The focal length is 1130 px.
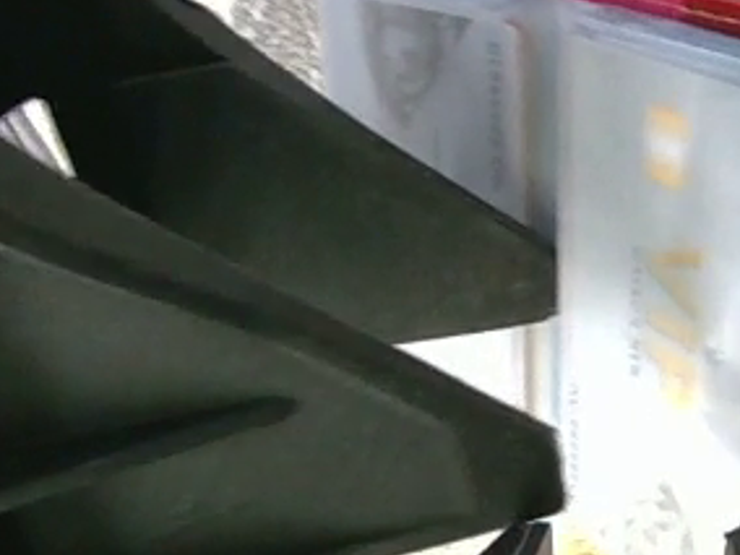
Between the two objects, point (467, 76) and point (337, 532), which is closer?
point (337, 532)

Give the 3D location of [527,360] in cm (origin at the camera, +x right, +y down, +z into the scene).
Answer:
(2.9, 1.5, 20.6)

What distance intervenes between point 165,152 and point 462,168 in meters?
0.049

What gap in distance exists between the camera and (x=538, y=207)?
7.54 inches

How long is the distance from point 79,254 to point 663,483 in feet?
0.319

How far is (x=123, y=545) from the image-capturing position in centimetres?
14.9

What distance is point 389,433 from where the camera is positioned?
139 mm

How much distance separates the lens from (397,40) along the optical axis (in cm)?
21.2

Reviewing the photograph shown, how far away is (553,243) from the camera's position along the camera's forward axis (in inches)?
7.59

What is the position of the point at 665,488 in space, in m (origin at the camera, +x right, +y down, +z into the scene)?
(0.047, 0.034, 0.176)

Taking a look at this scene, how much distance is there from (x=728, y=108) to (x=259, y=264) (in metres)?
0.088

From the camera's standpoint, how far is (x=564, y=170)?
0.183m

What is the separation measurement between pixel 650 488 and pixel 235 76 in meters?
0.093

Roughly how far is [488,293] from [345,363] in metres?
0.066

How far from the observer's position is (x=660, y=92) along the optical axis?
15.7 centimetres

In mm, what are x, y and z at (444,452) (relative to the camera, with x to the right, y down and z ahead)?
(9, 21, 139)

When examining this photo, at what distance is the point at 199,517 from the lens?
146mm

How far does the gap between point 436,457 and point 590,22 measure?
0.074 m

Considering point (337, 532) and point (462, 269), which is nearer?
point (337, 532)

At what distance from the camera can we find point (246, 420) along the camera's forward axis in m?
0.138

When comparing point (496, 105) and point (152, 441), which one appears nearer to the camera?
point (152, 441)
